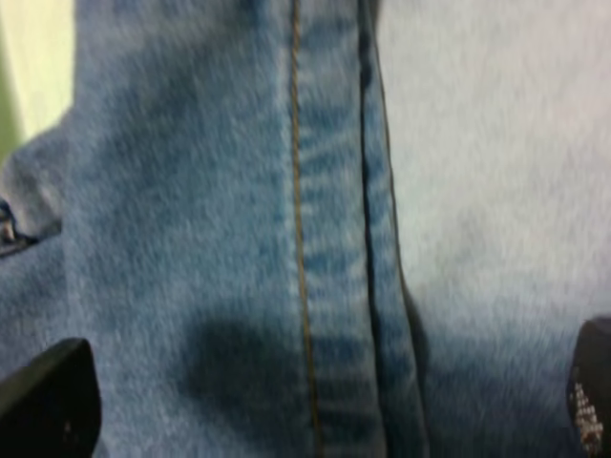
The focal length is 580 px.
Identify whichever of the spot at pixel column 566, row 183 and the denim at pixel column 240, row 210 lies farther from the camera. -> denim at pixel column 240, row 210
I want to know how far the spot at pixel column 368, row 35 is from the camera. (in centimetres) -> 14.0
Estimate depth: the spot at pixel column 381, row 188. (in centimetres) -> 13.9
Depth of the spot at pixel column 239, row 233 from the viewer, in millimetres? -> 145
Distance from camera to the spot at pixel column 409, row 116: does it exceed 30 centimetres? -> no
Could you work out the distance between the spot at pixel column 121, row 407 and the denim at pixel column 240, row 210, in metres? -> 0.059
